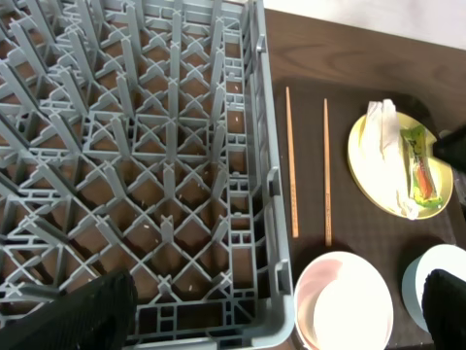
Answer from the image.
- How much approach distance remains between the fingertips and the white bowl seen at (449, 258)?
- approximately 25.7cm
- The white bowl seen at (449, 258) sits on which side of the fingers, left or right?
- right
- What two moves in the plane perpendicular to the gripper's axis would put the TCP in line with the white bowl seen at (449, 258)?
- right: 23.3cm / down: 21.1cm
